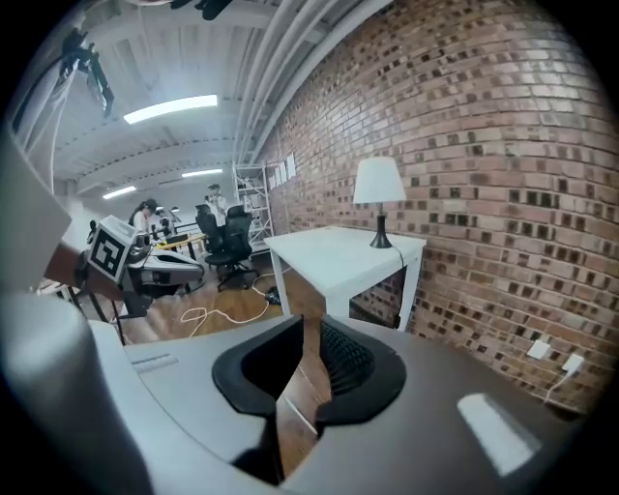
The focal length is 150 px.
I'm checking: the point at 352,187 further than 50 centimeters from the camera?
Yes
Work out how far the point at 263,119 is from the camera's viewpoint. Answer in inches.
84.7 inches
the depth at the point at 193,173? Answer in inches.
135.9 inches
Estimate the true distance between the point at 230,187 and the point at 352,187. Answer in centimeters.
465.1 centimeters
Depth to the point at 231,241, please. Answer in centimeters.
179.0 centimeters
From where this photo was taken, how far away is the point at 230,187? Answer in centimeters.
427.3 centimeters
